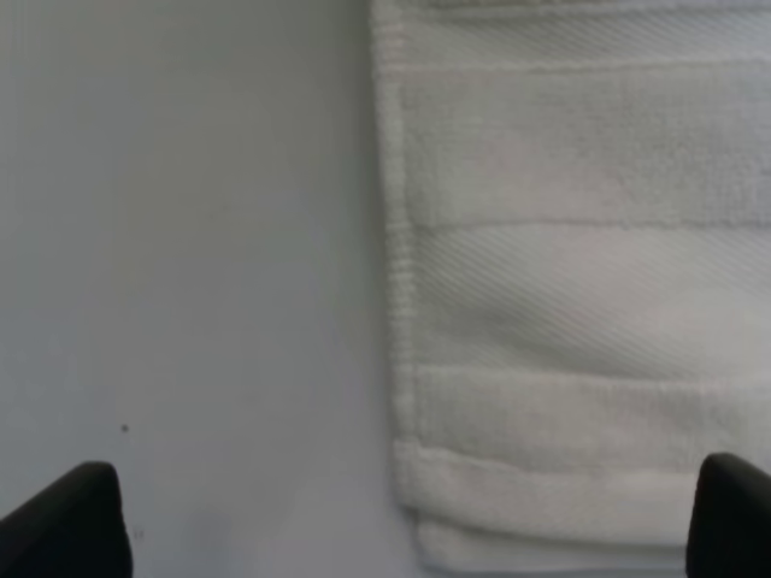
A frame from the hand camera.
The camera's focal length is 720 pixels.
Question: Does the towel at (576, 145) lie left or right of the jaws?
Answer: The answer is right.

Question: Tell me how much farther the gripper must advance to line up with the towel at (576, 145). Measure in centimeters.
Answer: About 4.2 cm.

